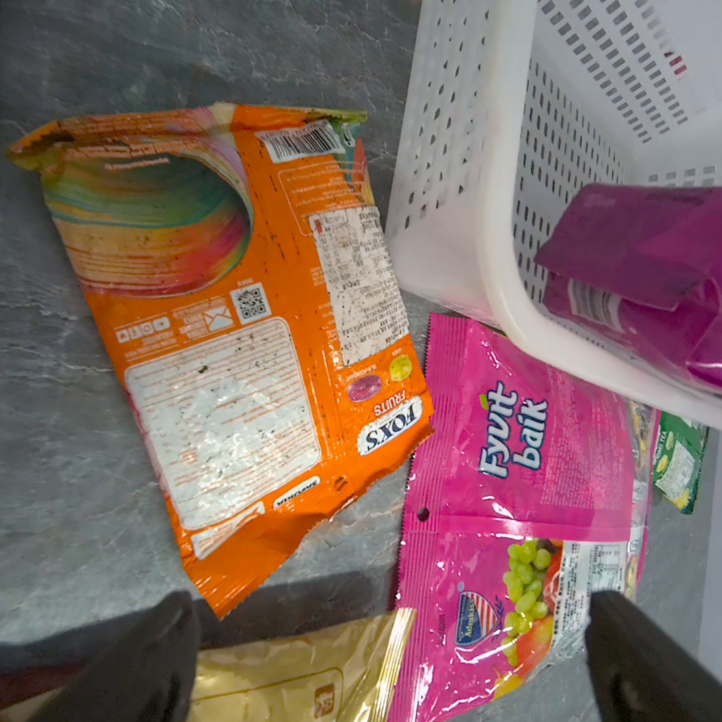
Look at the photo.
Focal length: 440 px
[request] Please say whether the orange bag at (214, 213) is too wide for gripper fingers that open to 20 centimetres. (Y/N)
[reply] N
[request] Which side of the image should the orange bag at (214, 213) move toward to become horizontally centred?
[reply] right
